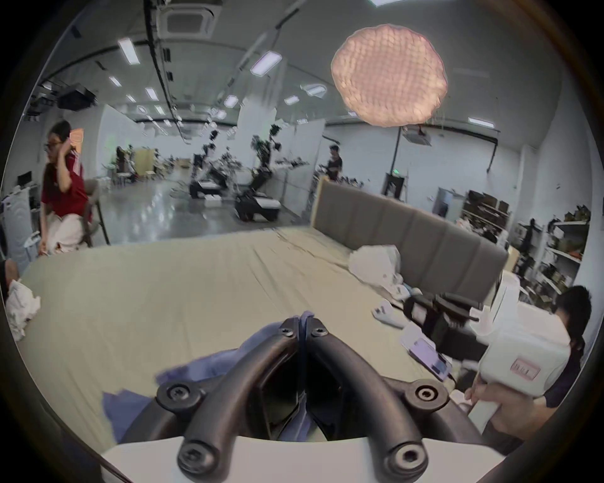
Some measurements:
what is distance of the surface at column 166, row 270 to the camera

50.8 cm

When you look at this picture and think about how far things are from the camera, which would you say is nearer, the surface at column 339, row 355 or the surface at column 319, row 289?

the surface at column 339, row 355

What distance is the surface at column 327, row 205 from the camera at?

111.0 cm

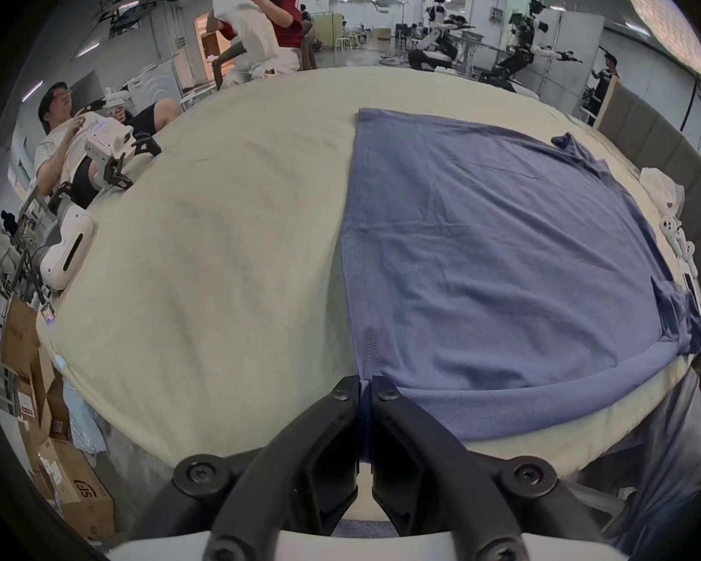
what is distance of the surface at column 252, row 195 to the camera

23.5 cm

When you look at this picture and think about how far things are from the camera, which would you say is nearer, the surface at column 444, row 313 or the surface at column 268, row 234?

the surface at column 444, row 313

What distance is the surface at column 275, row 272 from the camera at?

18.8 cm

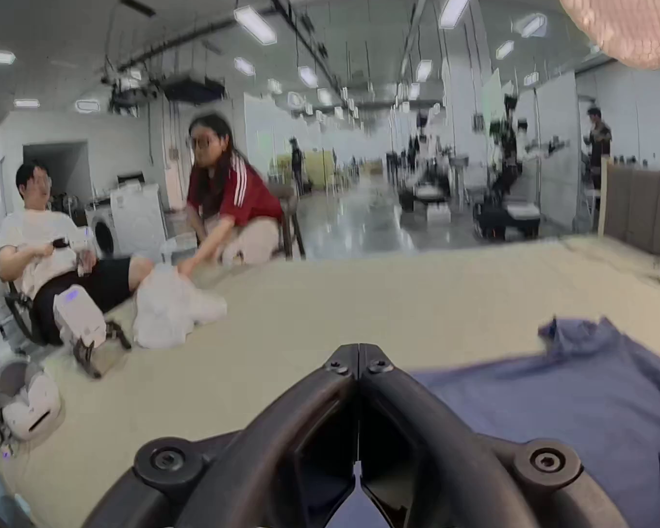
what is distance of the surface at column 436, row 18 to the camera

426.0 cm

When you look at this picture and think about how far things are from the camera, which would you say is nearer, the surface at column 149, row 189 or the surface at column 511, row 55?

the surface at column 149, row 189

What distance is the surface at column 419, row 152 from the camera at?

367.7 cm

